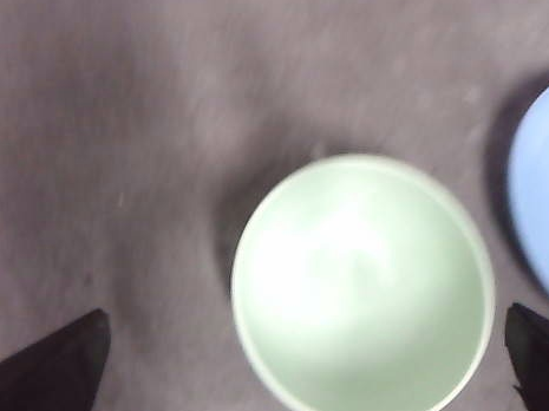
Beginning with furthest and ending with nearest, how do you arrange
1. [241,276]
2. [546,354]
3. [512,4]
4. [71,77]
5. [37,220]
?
[512,4] > [71,77] > [37,220] > [241,276] > [546,354]

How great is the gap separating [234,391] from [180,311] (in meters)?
0.05

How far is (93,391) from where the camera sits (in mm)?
119

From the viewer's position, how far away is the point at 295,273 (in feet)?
1.05

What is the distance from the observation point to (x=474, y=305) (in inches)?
11.26

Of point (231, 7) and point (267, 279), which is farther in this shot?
point (231, 7)

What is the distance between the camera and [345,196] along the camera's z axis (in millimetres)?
306

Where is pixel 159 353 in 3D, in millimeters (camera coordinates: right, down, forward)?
(-61, 80, 296)

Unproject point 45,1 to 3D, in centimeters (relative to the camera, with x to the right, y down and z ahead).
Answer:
(-13.5, -12.1, 32.7)

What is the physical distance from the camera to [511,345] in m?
0.12

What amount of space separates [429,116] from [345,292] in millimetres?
134

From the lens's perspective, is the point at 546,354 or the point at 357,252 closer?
the point at 546,354

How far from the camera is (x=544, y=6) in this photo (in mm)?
395

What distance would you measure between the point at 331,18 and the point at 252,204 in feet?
0.47

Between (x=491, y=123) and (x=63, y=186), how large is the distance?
0.909 feet

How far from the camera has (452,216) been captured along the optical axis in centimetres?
29.2

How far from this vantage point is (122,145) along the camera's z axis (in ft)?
1.04

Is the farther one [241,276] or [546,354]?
[241,276]

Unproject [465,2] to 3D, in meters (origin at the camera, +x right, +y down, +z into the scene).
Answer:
(0.140, -0.149, 0.383)

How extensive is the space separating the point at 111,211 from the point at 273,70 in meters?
0.13

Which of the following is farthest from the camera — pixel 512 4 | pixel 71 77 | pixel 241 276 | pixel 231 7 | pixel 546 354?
pixel 512 4

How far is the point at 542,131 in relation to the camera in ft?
1.18

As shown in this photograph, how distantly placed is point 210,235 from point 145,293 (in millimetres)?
47
